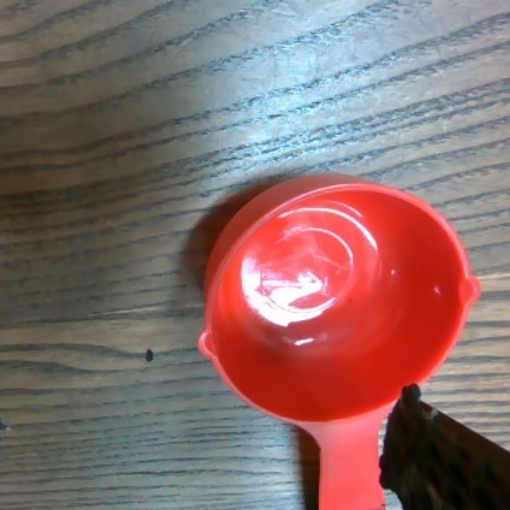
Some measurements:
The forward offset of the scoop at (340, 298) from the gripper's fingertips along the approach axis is 4.6 centimeters.
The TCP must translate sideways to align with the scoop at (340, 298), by 4.3 centimeters right.
